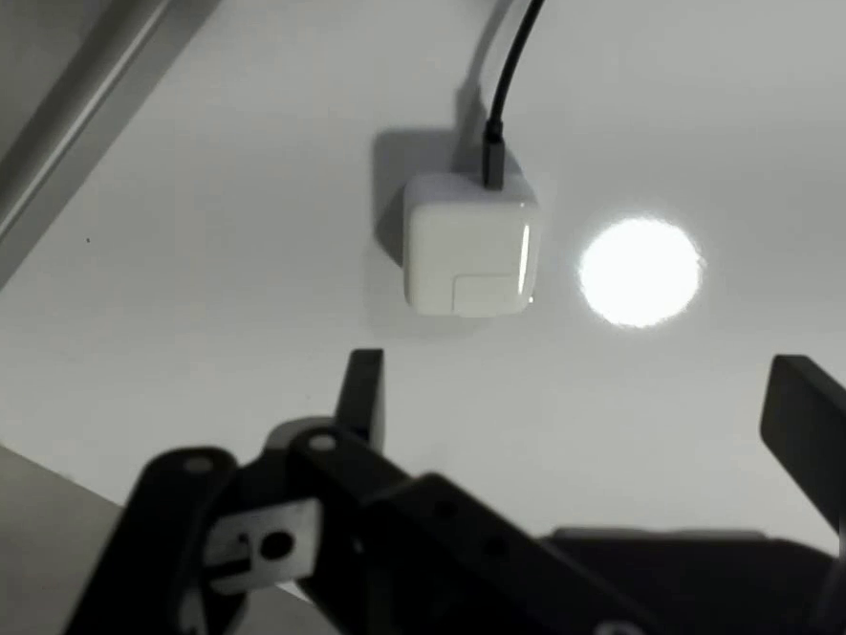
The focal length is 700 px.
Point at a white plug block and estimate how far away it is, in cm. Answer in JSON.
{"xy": [470, 247], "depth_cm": 23.7}
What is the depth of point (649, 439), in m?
0.324
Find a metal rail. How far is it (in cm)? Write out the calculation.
Position in the image: (59, 153)
Endpoints: (28, 122), (92, 170)
Size in the image = sqrt((92 - 28)^2 + (170 - 122)^2) = 80 px
Actual size ≈ 2.7 cm
Distance = focal length * actual size / size in the image = 700 * 2.7 / 80 = 23.6 cm
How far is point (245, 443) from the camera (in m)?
0.312
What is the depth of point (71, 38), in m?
0.232
